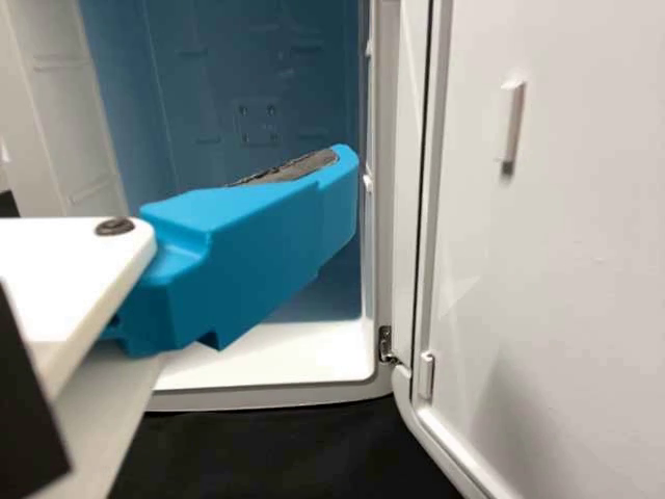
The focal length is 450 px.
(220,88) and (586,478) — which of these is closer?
(586,478)

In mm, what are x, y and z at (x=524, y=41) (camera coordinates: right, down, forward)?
(83, -88, 193)

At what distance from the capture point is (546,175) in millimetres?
197

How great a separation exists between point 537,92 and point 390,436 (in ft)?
0.863

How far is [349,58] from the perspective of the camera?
1.502 ft

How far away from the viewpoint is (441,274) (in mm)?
278

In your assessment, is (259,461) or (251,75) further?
(251,75)

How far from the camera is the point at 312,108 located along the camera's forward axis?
478 mm

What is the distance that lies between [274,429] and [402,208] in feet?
0.673

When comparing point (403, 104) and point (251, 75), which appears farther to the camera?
point (251, 75)

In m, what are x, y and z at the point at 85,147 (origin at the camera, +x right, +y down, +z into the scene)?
(-0.175, -0.075, 0.330)

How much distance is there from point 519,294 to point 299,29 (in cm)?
34.7

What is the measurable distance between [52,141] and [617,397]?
1.114 feet

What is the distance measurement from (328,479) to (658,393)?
0.220m

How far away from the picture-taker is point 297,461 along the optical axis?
1.098 feet

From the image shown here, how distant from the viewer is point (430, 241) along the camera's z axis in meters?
0.275

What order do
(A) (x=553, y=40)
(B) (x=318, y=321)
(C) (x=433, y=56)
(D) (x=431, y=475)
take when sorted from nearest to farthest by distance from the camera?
(A) (x=553, y=40) → (C) (x=433, y=56) → (D) (x=431, y=475) → (B) (x=318, y=321)

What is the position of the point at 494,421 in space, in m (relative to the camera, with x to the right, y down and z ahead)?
(0.096, 0.099, 0.263)

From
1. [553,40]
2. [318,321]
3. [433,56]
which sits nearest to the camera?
[553,40]

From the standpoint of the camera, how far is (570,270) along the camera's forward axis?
195 mm

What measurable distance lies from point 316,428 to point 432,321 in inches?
5.43

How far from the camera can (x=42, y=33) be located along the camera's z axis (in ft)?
0.948

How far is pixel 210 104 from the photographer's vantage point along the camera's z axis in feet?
1.551
